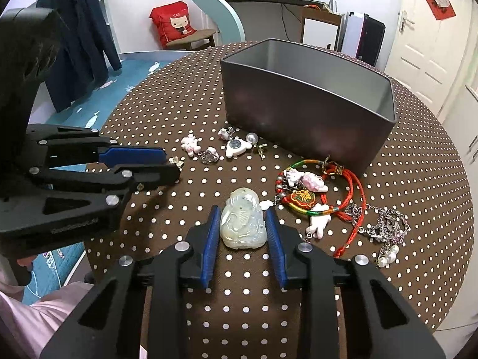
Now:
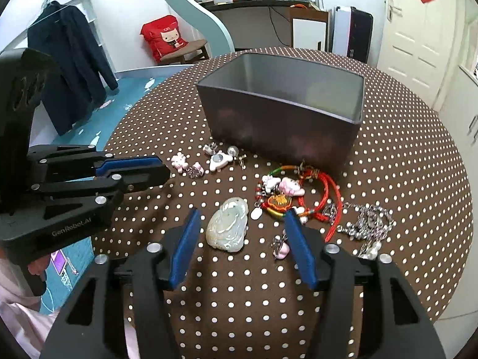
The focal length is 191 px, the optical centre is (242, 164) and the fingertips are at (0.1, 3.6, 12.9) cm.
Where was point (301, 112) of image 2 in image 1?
[334, 102]
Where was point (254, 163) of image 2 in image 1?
[274, 153]
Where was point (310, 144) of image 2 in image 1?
[336, 138]
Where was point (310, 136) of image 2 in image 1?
[338, 130]
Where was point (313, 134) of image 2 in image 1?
[341, 128]
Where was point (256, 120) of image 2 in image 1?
[280, 106]
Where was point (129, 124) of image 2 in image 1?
[133, 102]
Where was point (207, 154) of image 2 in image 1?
[222, 139]
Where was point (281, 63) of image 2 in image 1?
[306, 53]
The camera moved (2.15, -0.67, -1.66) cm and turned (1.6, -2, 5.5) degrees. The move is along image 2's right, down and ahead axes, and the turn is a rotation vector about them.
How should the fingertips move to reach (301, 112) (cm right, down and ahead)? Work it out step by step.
Same point in image 1: (334, 102)
Lens distortion: too large to triangulate
Depth ≈ 12.2 cm
Right of the camera ≈ 4.0 cm
Down from the camera ≈ -3.5 cm
Offset = (right, down, depth) - fingertips = (4.0, -3.5, 12.2) - (0.1, 3.6, 12.9) = (3.9, -7.1, -0.7) cm
Between the fingers? no
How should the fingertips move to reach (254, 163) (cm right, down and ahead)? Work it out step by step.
Same point in image 1: (274, 153)
Lens distortion: small
With the camera's turn undone = (274, 153) rotated by (-1.6, 2, -5.5) degrees = (280, 155)
Disparity in x = 280 - 254 = 26 px
Pixels from centre = 280 - 242 = 38 px
Depth = (focal length * move right - pixels from centre * move ahead) / disparity = (191 * 2.15 - 38 * (-1.66)) / 26 = (410.65 - (-63.08)) / 26 = 473.73 / 26 = 18.2 cm
Right of the camera = (x - centre x) * depth / focal length = (254 - 242) * 18.2 / 191 = 1.1 cm
Down from the camera = (y - centre y) * depth / focal length = (163 - 164) * 18.2 / 191 = -0.1 cm
Offset = (right, down, depth) - fingertips = (1.1, -0.1, 18.2) - (0.1, 3.6, 12.9) = (1.0, -3.7, 5.3) cm
Between the fingers? no
